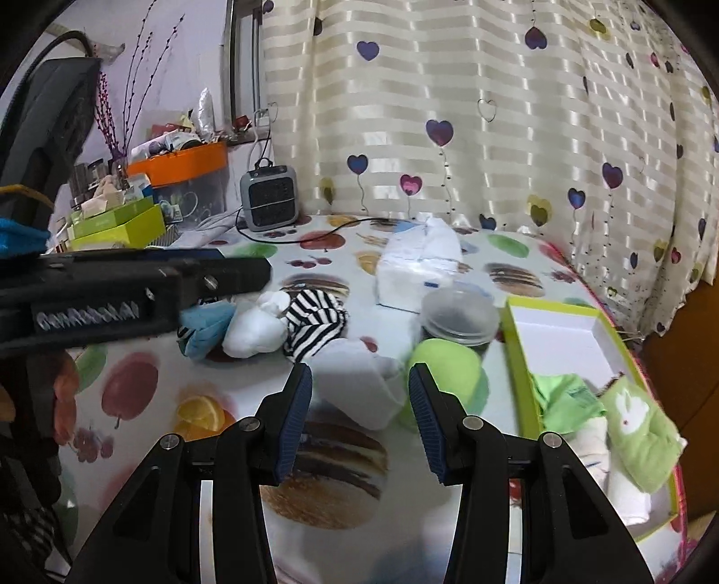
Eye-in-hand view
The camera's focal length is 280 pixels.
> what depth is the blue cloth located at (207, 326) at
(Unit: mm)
237 mm
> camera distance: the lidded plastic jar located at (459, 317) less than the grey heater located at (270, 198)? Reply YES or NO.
YES
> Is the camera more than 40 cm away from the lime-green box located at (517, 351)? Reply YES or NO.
NO
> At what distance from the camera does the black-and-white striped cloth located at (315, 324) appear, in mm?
245 mm
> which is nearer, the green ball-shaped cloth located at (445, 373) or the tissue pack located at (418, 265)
the green ball-shaped cloth
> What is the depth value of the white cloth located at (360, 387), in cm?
17.4 cm
